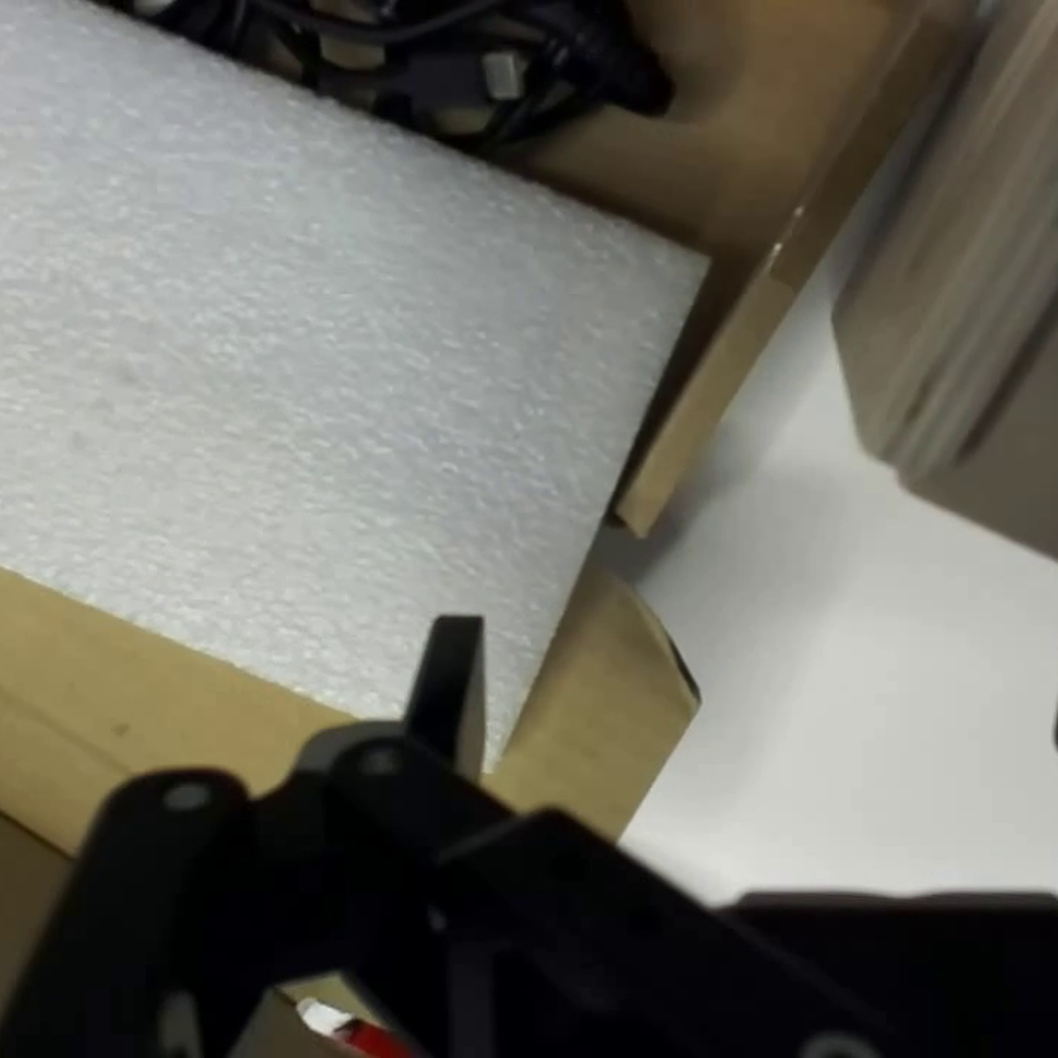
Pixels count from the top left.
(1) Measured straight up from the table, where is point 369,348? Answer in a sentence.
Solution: It's 5.4 centimetres up.
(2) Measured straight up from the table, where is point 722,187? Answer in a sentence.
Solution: It's 0.0 centimetres up.
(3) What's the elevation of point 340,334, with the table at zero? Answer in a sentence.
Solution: Its height is 5.5 centimetres.
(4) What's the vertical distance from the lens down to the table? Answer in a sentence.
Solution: It's 26.4 centimetres up.
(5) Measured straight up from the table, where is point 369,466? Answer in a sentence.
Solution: Its height is 6.1 centimetres.
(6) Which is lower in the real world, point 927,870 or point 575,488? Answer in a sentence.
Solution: Point 927,870 is lower.
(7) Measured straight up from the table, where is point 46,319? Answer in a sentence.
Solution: It's 6.2 centimetres up.
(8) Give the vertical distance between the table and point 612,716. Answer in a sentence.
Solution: It's 6.3 centimetres up.
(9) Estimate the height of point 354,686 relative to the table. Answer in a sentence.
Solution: Its height is 7.5 centimetres.
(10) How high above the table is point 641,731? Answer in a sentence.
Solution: Its height is 6.3 centimetres.
